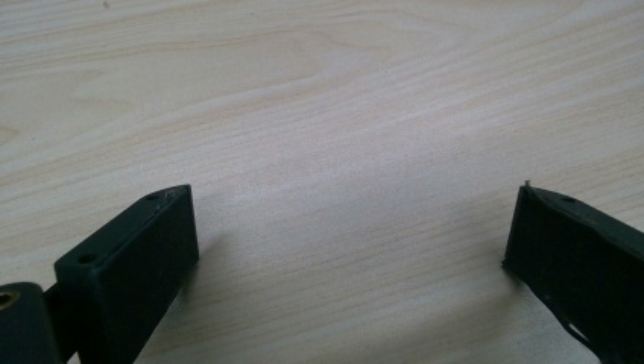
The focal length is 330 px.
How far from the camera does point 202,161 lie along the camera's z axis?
117 mm

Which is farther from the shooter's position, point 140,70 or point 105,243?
point 140,70

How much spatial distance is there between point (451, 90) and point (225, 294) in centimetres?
11.0

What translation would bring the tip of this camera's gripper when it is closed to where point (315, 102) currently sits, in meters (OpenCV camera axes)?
(-0.012, -0.038, 0.014)

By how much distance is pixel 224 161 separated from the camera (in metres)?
0.117

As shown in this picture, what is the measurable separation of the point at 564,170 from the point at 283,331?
106mm

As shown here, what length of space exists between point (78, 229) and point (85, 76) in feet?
0.227

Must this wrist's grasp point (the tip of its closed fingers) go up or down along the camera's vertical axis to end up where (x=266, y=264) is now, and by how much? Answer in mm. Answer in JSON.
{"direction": "down", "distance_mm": 18}

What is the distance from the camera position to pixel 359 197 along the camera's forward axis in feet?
0.357

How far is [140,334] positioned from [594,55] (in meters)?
0.184

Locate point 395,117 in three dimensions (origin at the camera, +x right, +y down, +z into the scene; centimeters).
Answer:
(2.7, -2.4, 12.3)

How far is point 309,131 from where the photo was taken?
0.121 m

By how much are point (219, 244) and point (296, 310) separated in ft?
0.103

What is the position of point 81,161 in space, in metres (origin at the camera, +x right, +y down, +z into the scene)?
(-0.087, -0.008, 0.118)

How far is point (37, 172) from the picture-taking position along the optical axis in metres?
0.117

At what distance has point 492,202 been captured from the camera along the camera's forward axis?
10.7 cm

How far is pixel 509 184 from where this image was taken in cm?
11.0

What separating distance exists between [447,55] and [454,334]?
0.107m

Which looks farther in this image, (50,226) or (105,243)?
(50,226)

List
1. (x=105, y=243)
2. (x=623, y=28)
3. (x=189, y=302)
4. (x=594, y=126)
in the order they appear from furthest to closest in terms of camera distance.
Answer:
(x=623, y=28)
(x=594, y=126)
(x=189, y=302)
(x=105, y=243)

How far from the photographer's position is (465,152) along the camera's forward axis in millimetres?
116

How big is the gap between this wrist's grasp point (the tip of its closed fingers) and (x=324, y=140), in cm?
2.5

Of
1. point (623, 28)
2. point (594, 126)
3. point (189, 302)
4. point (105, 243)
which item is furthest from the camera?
point (623, 28)

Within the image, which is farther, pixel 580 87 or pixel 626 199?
pixel 580 87

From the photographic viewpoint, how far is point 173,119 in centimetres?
12.5

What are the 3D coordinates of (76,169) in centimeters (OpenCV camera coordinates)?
(-8.8, -0.5, 11.7)

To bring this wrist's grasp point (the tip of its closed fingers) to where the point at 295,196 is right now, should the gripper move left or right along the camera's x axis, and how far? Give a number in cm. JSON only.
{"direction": "left", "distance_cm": 1.8}
